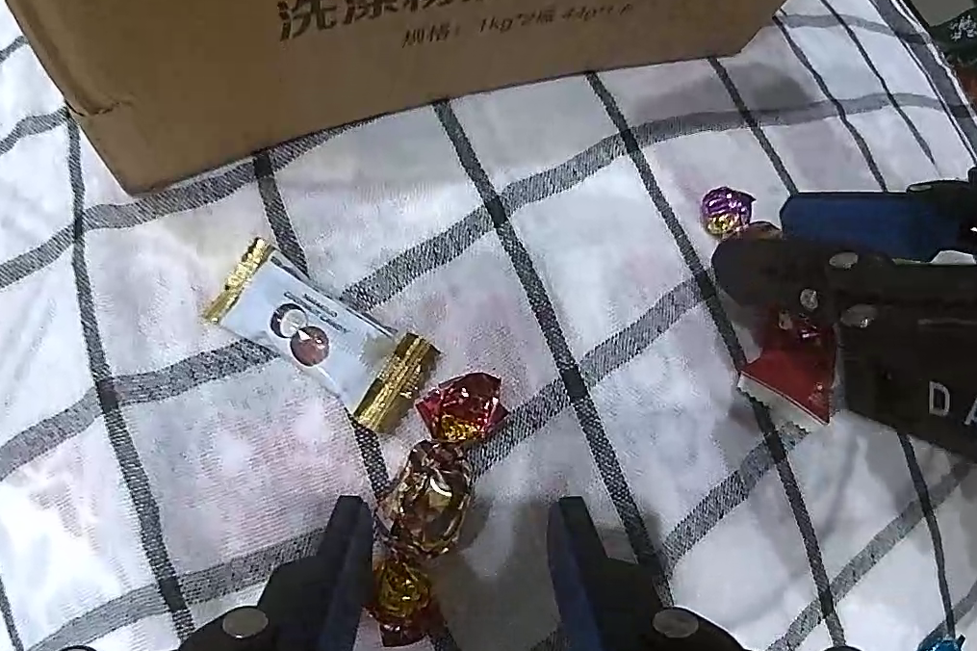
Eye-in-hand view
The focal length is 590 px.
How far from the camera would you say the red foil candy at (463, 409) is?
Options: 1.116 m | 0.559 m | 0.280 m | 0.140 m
0.140 m
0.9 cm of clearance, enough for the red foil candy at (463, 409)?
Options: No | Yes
No
